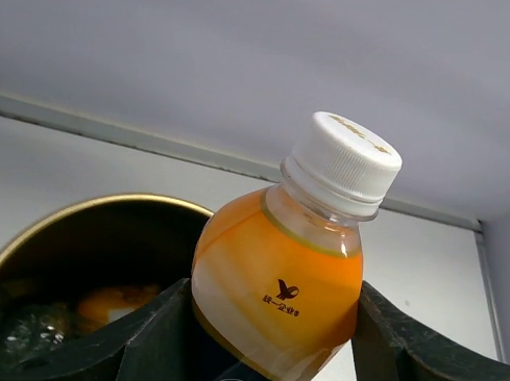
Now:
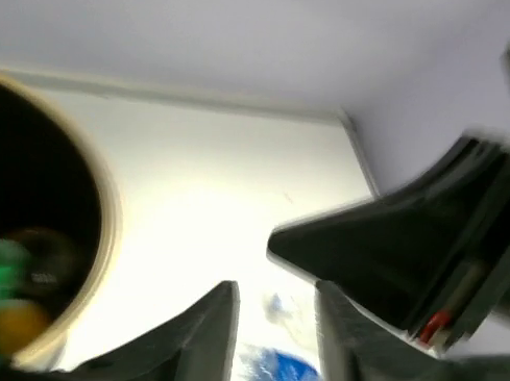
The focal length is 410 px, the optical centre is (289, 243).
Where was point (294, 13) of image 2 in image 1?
[462, 139]
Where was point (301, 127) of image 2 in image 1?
[433, 230]
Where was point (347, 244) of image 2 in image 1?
out of view
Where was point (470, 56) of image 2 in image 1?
out of view
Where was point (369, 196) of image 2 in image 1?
[487, 313]
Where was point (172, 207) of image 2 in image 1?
hidden
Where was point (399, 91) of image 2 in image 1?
out of view
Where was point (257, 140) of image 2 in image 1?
[389, 238]
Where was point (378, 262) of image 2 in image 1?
out of view
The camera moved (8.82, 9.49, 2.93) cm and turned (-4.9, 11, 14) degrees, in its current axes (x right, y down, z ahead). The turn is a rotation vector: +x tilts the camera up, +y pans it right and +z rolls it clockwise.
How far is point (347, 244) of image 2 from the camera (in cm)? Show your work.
Match in image 1: out of view, so can't triangulate
Depth ≈ 19.1 cm
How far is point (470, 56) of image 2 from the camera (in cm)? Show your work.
Match in image 1: out of view, so can't triangulate
Depth ≈ 77.2 cm
